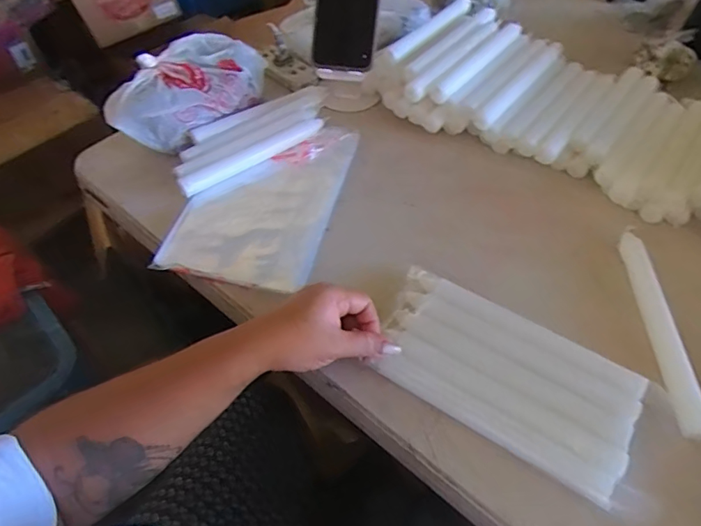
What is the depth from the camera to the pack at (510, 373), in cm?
39.2
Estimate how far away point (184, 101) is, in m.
0.555
